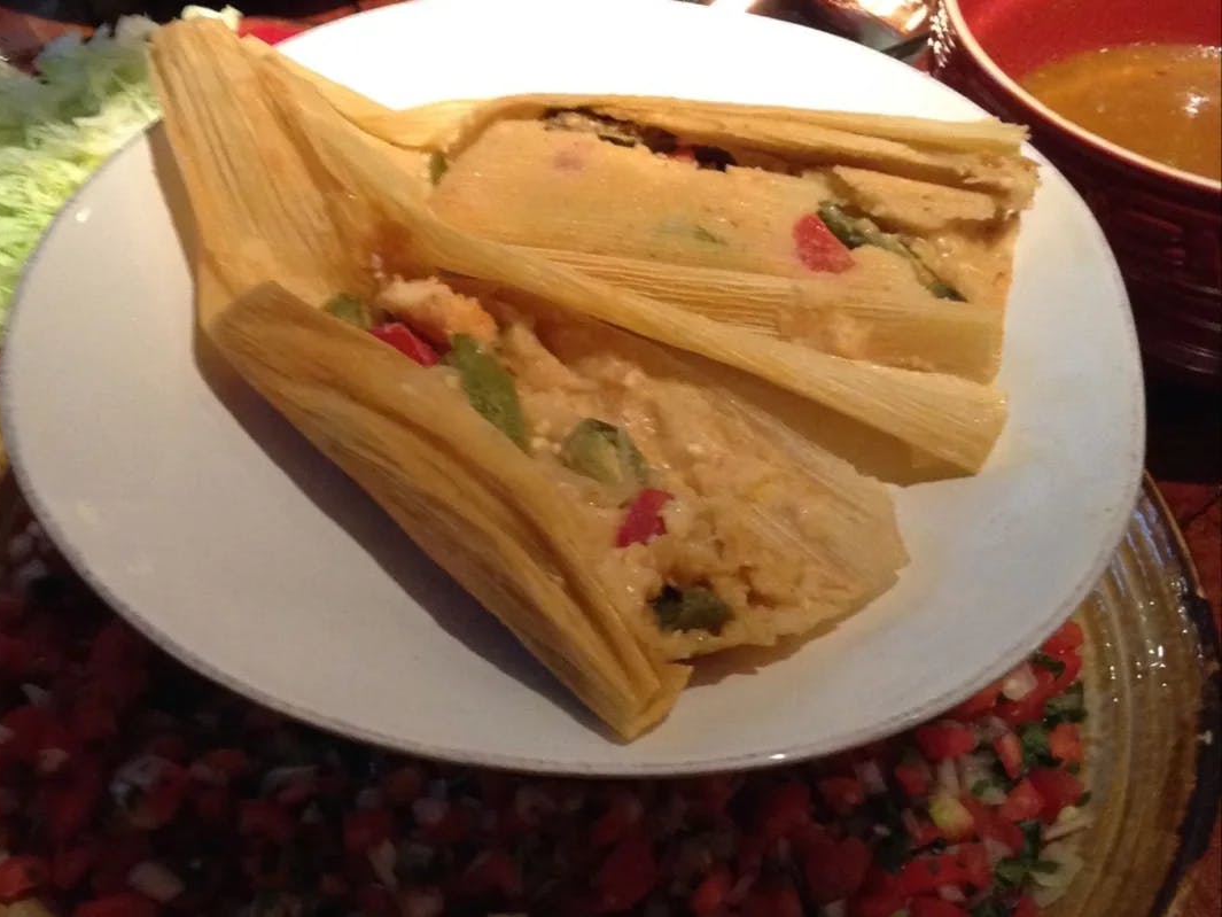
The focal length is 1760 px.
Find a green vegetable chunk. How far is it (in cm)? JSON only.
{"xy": [884, 241], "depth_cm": 38.0}
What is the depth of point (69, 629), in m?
0.443
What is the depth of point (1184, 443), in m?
0.503
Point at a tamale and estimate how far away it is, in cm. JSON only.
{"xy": [519, 401], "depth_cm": 35.2}
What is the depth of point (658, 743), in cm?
32.2
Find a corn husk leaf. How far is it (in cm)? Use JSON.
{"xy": [772, 359], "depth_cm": 35.1}
